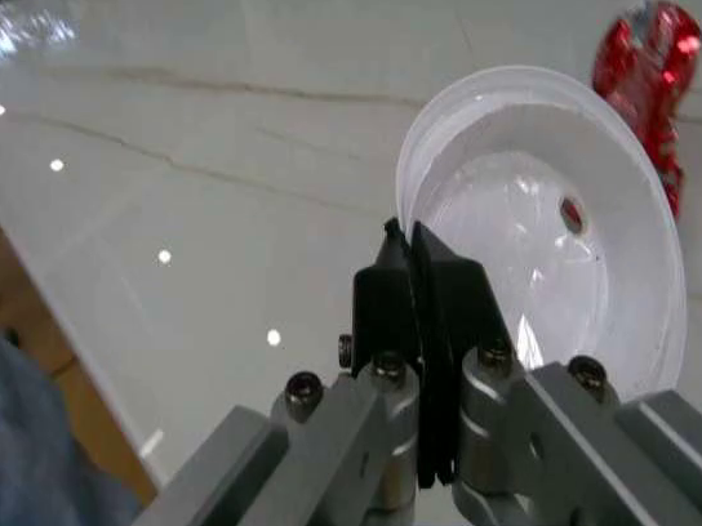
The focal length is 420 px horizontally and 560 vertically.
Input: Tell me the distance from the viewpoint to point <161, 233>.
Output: 27.2 cm.
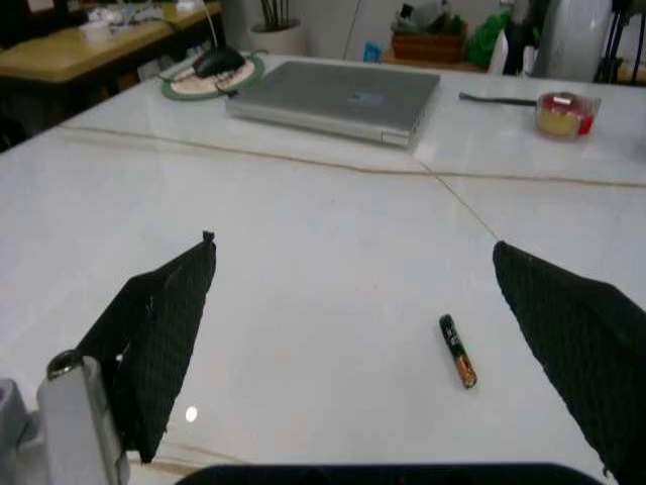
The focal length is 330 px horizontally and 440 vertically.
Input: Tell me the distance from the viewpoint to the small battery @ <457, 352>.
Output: 22.4 cm.
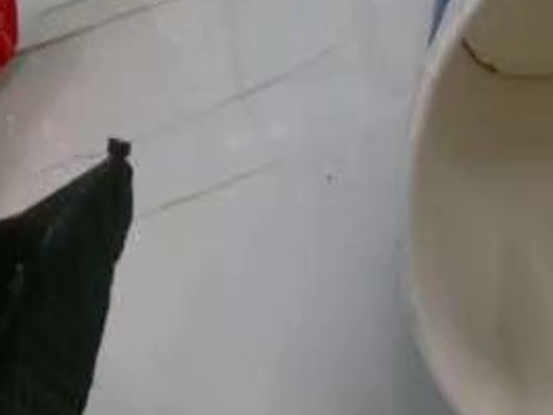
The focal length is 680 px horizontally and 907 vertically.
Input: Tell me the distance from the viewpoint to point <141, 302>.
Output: 18.8 cm.
